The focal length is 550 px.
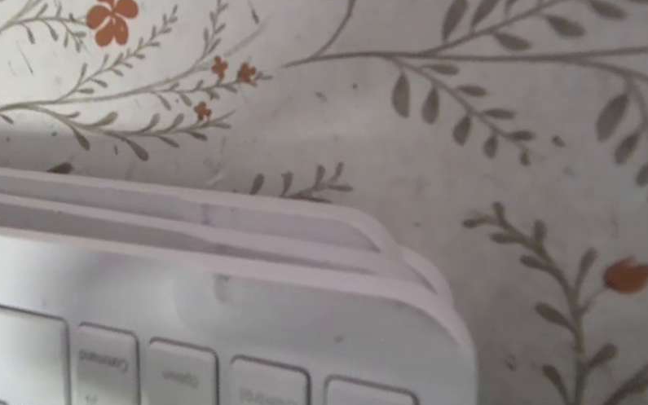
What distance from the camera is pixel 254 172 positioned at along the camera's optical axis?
11.8cm

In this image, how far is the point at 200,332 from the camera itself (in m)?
0.102

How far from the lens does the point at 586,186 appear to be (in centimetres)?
10.2

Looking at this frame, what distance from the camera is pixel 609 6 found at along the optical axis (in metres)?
0.096

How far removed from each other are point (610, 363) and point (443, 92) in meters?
0.050

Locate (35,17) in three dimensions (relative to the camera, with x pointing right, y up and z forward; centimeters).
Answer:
(-7.5, 4.5, 12.7)

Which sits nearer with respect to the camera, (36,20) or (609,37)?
(609,37)

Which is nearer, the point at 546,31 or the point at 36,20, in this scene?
the point at 546,31

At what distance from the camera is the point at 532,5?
9.9 cm

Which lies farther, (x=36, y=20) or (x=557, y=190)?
(x=36, y=20)

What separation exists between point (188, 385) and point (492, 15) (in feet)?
0.271

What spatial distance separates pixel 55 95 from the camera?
0.424 ft

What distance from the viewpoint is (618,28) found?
0.317ft

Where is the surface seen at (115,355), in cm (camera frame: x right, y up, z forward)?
(-4.2, -2.9, 10.6)

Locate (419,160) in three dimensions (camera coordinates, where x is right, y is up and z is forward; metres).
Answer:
(0.016, 0.008, 0.108)

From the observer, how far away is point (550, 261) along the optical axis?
0.347 ft

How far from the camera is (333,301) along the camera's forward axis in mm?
97

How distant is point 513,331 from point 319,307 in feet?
0.118

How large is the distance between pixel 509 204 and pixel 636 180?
1.8 cm

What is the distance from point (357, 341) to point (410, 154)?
0.034 m

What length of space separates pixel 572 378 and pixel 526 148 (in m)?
0.038
